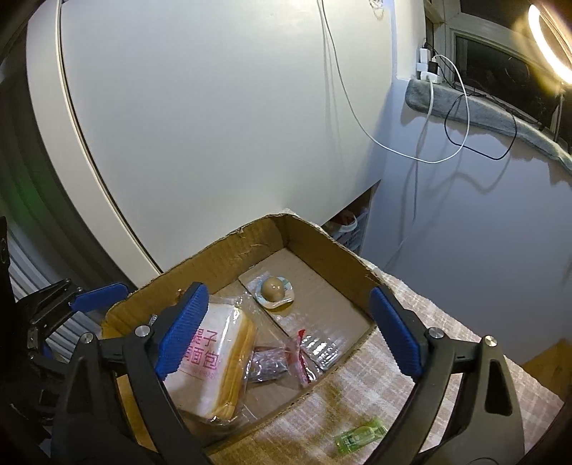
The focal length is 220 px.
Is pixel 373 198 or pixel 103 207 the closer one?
pixel 103 207

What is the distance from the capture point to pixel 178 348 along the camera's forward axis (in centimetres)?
7.1

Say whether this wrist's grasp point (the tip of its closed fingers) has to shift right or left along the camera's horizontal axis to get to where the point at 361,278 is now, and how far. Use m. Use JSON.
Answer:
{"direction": "right", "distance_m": 0.070}

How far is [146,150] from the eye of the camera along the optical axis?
187 millimetres

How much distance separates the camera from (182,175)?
0.766 ft

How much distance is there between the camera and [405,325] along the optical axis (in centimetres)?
7.3

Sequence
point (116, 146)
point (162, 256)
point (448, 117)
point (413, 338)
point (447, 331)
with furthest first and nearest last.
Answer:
point (448, 117)
point (162, 256)
point (447, 331)
point (116, 146)
point (413, 338)

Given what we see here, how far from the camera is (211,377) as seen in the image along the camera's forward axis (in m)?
0.12

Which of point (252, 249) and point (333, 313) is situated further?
point (252, 249)

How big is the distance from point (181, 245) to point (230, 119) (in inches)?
6.97

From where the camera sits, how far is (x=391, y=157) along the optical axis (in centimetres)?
57.9

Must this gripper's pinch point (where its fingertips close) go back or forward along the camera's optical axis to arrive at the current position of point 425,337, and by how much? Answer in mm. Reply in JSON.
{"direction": "back", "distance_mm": 65}

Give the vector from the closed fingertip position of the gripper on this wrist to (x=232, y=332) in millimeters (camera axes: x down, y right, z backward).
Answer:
(45, -43, -22)

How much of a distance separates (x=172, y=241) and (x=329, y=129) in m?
0.32

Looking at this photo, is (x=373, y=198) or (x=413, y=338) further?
(x=373, y=198)

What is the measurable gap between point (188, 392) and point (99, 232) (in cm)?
18.7

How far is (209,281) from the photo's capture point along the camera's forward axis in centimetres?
24.1

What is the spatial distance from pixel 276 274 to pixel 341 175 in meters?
0.30

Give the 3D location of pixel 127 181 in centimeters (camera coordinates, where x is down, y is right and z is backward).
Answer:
(-4.8, -17.1, -18.7)

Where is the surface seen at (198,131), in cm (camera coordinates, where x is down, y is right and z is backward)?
(-10.8, -10.2, -22.0)

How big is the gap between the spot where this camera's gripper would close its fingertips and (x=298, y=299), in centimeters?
11.8

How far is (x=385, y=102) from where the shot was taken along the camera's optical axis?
1.495 ft

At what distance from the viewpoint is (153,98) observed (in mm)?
164

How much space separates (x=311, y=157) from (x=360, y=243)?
0.56 meters

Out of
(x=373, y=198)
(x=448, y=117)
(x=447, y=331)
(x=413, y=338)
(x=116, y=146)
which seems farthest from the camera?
(x=373, y=198)

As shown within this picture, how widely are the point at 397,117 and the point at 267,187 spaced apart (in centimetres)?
42.7

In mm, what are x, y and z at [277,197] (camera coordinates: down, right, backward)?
(-47, -17, -368)
